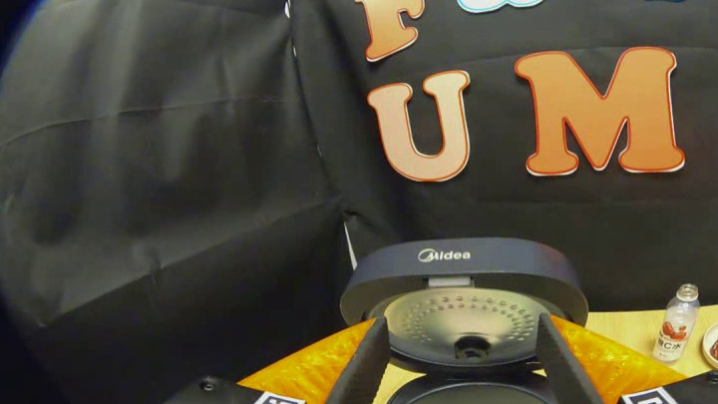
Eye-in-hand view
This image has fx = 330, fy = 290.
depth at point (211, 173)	0.79 meters
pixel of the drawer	not found
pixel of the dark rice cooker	(464, 270)
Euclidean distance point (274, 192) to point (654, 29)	1.09 meters
